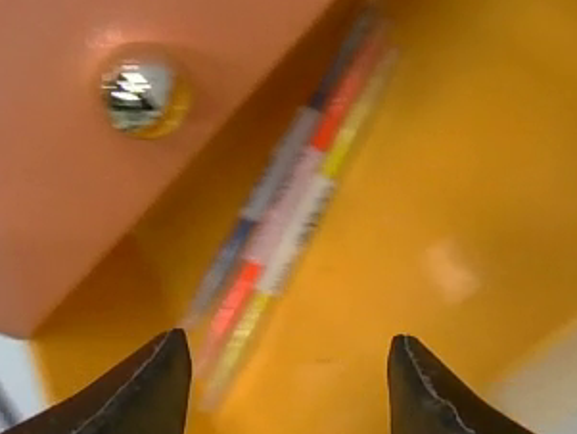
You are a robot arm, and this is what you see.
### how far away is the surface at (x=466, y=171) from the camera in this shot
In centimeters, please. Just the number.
24.9

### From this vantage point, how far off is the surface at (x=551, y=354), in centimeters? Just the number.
15.4

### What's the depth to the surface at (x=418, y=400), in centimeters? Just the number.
10.8

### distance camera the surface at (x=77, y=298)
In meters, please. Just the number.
0.280

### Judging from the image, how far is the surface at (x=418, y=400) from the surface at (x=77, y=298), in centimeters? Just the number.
19.8

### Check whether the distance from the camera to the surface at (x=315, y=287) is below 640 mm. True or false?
True.

